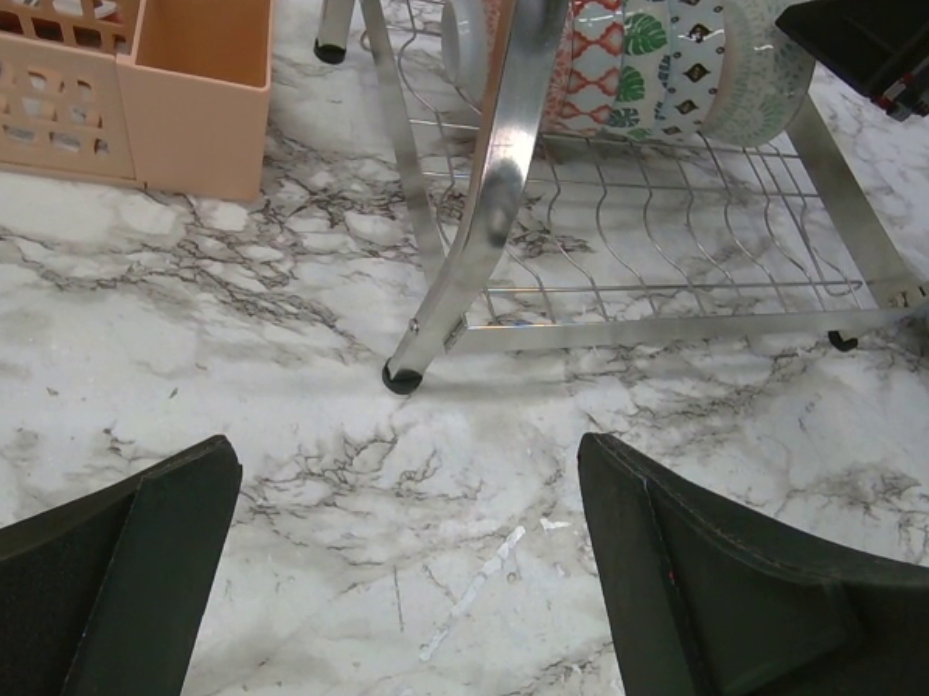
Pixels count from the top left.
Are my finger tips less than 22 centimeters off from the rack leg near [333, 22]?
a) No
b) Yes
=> a
